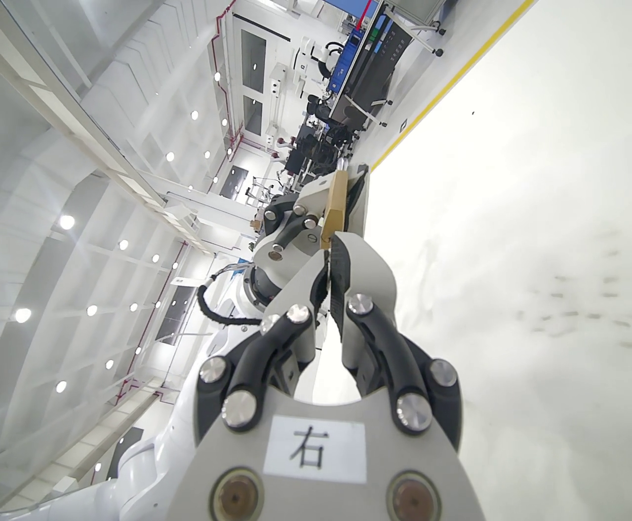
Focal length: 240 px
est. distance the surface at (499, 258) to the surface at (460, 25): 2.8 m.
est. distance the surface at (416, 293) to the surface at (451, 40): 2.8 m.
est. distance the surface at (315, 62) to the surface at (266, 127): 2.6 m.
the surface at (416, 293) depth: 0.3 m.
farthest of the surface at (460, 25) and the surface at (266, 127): The surface at (266, 127).
